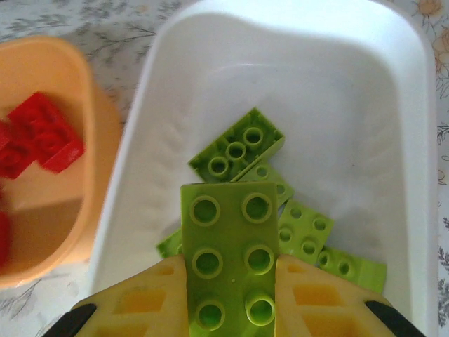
Judging by depth from the camera, is the white tray at pixel <339, 71> closer or farther than the lime green lego at pixel <229, 217>?
Farther
Does moving the lime green lego at pixel <229, 217> to where the studs-up brick at pixel <38, 121> is mean moving it farther from the camera or closer to the camera?
Farther
Looking at this image, is the studs-up brick at pixel <38, 121> placed to the right or the left of the lime green lego at pixel <229, 217>?
Left
If you start at the white tray at pixel <339, 71> and move toward the lime green lego at pixel <229, 217> in the picture, do you go down or up?
Down
What horizontal direction, left or right, takes the studs-up brick at pixel <38, 121> to the white tray at pixel <339, 71> in this picture?
Right
Given the lime green lego at pixel <229, 217>, is the studs-up brick at pixel <38, 121> down or up from it in the picture?
Up
Do you think the studs-up brick at pixel <38, 121> is too wide for the gripper fingers if they open to 1.9 centimetres? (yes/no)
Yes
